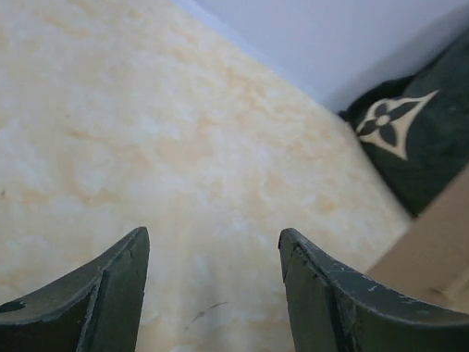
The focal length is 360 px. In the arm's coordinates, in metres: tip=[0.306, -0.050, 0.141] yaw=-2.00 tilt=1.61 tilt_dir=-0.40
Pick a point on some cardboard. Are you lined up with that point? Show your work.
Cardboard: at (449, 262)
Where the gripper would land if it went straight down: (107, 333)
Offset right in the image: about 0.097 m
Offset up in the image: about 0.000 m
Image right, in the arm's axes = (cos(yaw), sin(yaw)) = (cos(-2.00), sin(-2.00)) = (-0.416, -0.909)
Image up, in the arm's axes = (-sin(yaw), cos(yaw)) = (0.909, -0.416)
Move = offset right * image right + offset up * image up = 0.097 * (-0.416, -0.909) + 0.000 * (0.909, -0.416) = (-0.040, -0.088) m
New position = tip + move = (0.306, -0.050) + (-0.040, -0.088) = (0.266, -0.138) m
Distance to move = sqrt((-0.040)^2 + (-0.088)^2) = 0.097 m
Lined up (within 0.02 m)? 0.097 >= 0.02, so no
